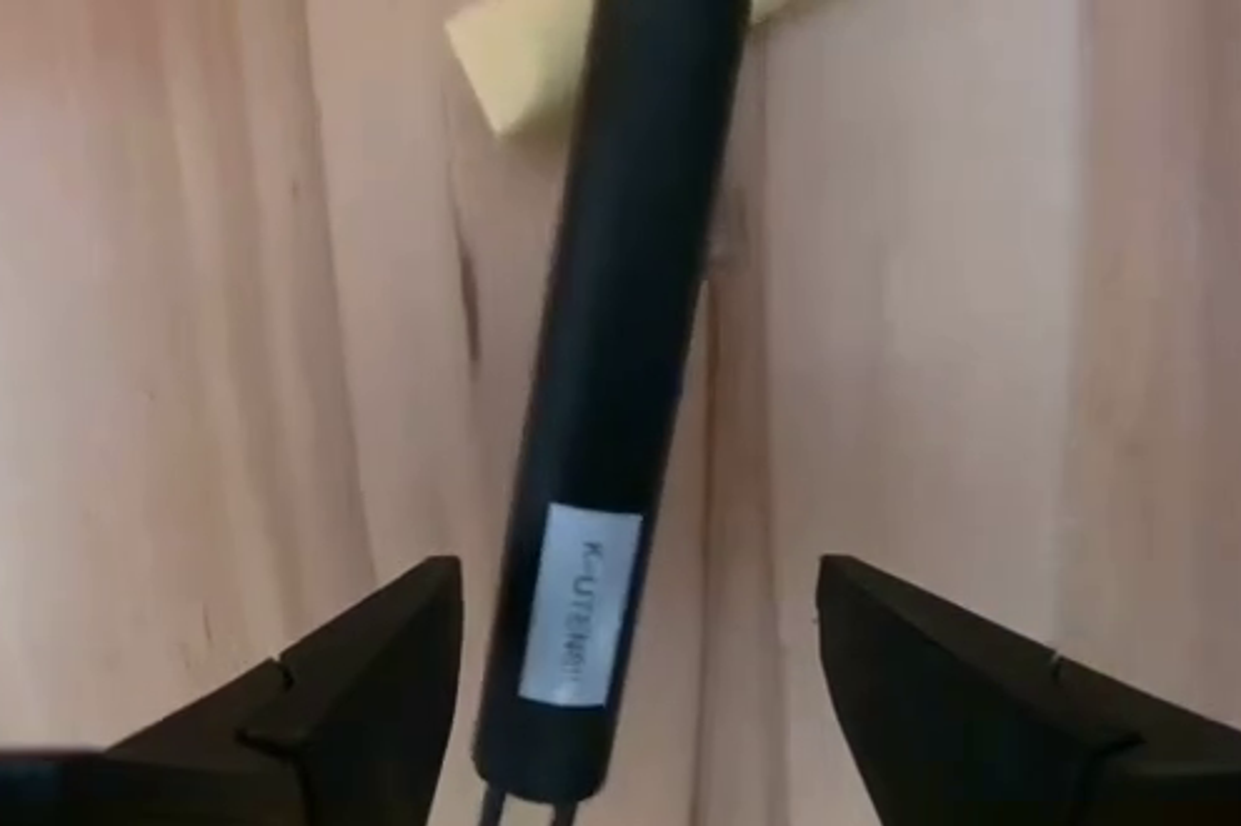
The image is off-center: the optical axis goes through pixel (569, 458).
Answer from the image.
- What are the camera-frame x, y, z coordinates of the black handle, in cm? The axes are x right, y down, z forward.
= 1.2, -5.1, 9.8
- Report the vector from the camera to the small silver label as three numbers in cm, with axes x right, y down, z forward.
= 0.3, 1.1, 10.4
